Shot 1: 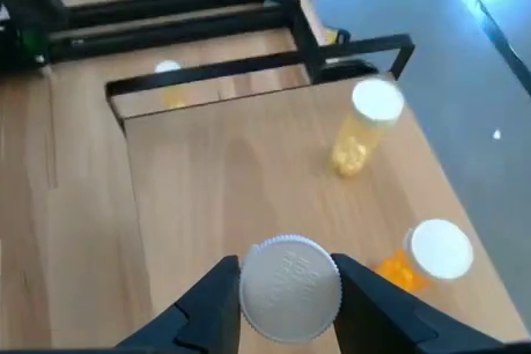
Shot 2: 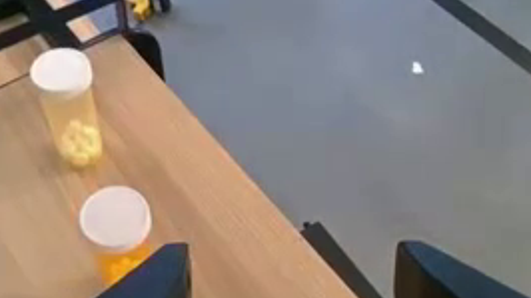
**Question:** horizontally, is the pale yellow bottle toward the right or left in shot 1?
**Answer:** Right.

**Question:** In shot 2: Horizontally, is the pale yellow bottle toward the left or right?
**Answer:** Left.

